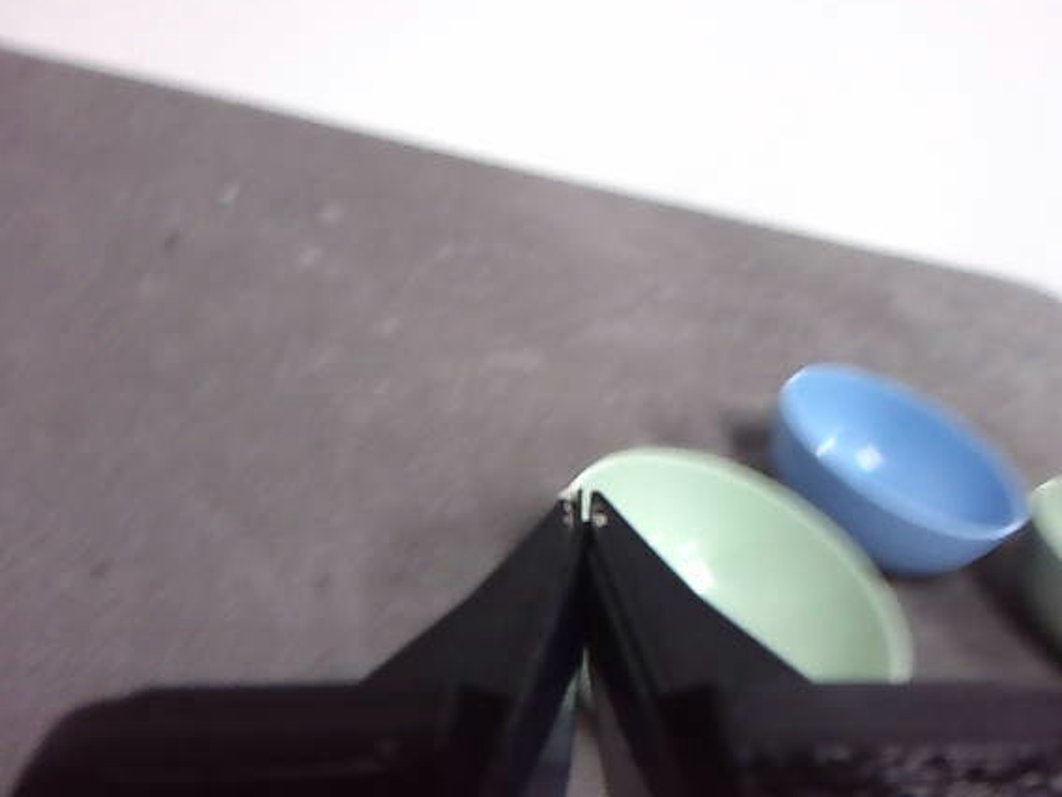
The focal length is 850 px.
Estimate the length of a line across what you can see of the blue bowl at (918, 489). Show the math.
Real size ≈ 13.5 cm
Edge pixels: (789, 380), (988, 550)
Apparent size = √((988 − 789)² + (550 − 380)²) = 262 px
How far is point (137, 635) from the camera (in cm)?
26.9
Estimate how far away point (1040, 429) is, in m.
0.707
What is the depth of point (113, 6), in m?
0.639
